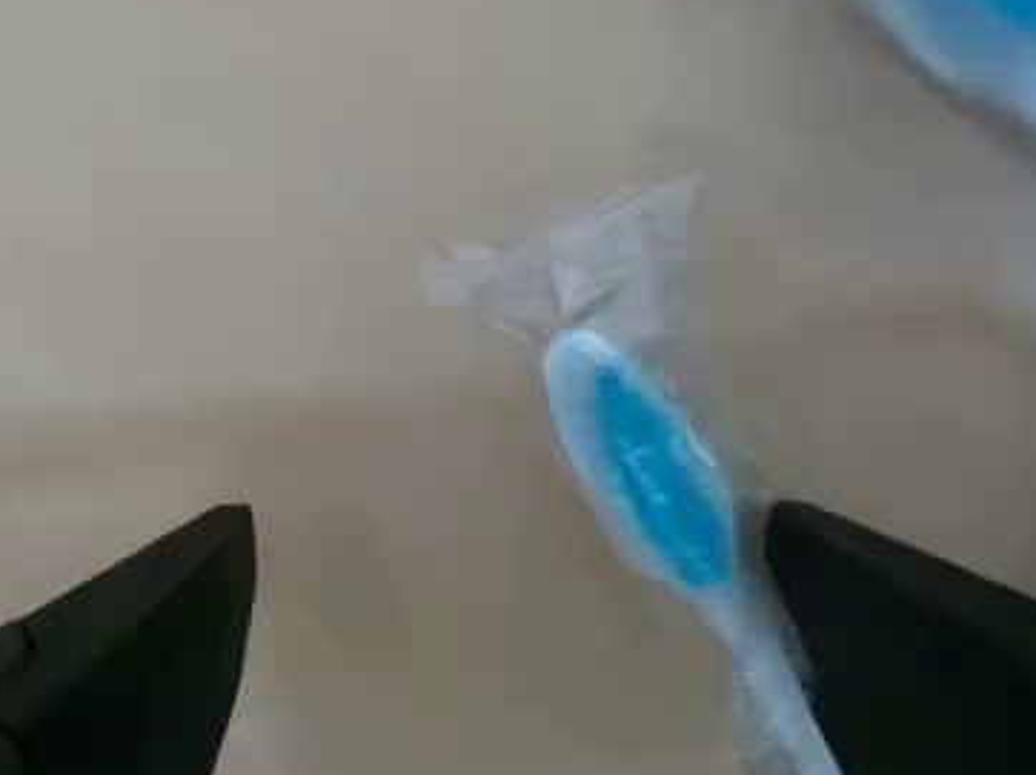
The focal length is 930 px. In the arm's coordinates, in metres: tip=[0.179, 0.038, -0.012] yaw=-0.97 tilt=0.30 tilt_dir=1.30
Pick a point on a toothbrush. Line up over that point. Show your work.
Toothbrush: pixel (645, 464)
Spot straight below the gripper: (509, 523)
Gap right in the image ≈ 0.016 m
Gap up in the image ≈ 0.009 m
Image right, in the arm's axes = (cos(yaw), sin(yaw)) = (cos(-0.97), sin(-0.97)) = (0.565, -0.825)
Image up, in the arm's axes = (-sin(yaw), cos(yaw)) = (0.825, 0.565)
Move = gap right · image right + gap up · image up = 0.016 · (0.565, -0.825) + 0.009 · (0.825, 0.565) = (0.016, -0.008) m
Goal = tip + move = (0.179, 0.038) + (0.016, -0.008) = (0.195, 0.030) m
Length of the move = √(0.016² + (-0.008)²) = 0.018 m
Lined up to begin with (within 0.02 m)? 0.018 < 0.02, so yes
